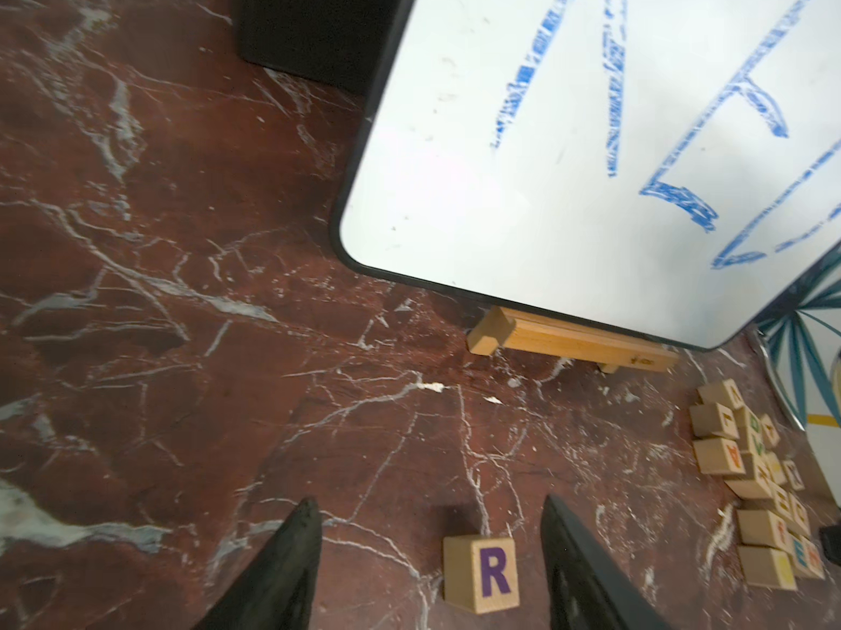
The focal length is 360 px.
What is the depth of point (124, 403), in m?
0.162
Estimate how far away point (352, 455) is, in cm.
20.5
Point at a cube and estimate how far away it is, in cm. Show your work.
Position in the image: (479, 556)
Opposite edges: (444, 575), (517, 573)
Apparent size = sqrt((517 - 444)^2 + (575 - 573)^2) = 73 px
Physical size: about 4.0 cm
Depth = focal length * physical size / apparent size = 360 * 4.0 / 73 = 19.7 cm
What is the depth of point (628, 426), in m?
0.346
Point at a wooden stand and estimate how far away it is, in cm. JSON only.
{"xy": [514, 330], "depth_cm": 22.7}
